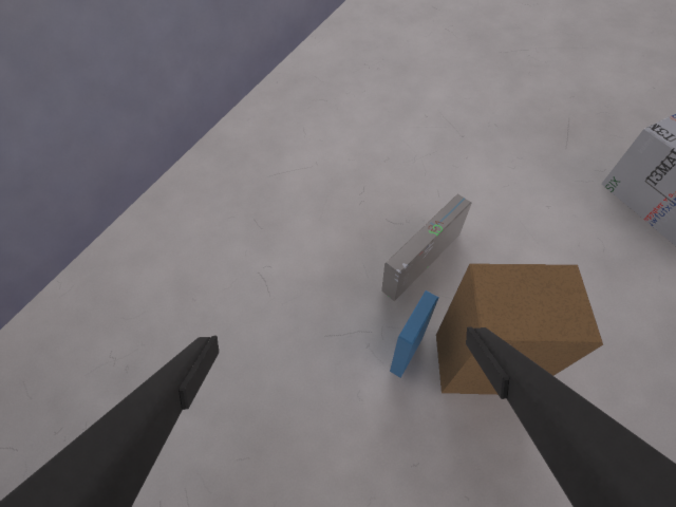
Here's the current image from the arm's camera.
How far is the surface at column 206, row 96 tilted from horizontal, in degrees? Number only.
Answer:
90
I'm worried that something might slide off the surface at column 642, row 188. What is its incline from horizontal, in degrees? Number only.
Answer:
90
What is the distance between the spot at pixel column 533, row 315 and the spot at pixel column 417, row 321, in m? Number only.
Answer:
0.054
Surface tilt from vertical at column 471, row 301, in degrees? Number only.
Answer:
2
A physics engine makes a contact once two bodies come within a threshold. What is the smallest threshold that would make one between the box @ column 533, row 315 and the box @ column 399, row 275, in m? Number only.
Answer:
0.035
